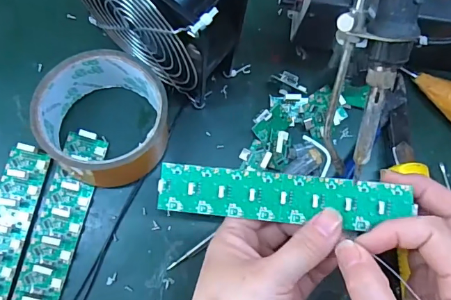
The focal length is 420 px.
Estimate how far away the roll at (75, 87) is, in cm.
30.4
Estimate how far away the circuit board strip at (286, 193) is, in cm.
26.7
